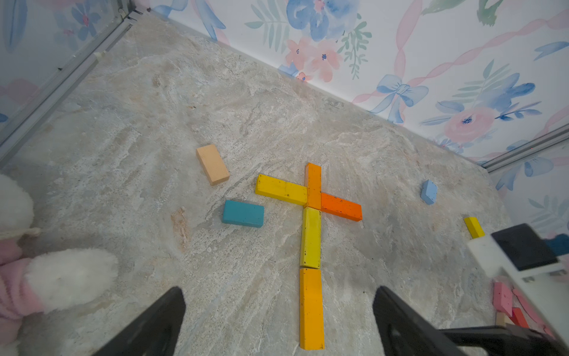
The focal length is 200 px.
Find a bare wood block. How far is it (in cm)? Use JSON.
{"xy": [216, 171], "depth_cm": 30.4}
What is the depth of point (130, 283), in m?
0.224
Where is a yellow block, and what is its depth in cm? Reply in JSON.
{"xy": [311, 276], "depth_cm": 29.0}
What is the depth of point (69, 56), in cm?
35.4
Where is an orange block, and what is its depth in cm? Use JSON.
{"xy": [338, 206], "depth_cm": 36.3}
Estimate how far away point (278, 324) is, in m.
0.261
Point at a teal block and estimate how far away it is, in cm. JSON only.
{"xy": [246, 214], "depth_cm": 29.2}
